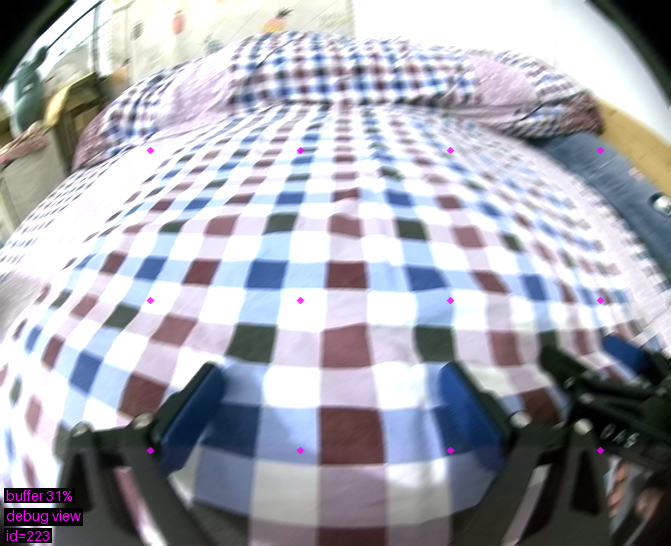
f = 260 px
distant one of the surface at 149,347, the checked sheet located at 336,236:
The checked sheet located at 336,236
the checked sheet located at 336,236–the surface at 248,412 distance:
12.9 cm
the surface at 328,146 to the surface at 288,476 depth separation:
24.2 cm
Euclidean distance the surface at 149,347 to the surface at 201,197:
18.1 cm
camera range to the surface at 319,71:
46.8 cm
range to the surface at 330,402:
10.5 cm
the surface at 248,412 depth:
10.1 cm
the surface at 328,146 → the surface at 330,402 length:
33.5 cm
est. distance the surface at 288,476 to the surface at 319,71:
72.9 cm
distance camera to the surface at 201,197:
23.9 cm
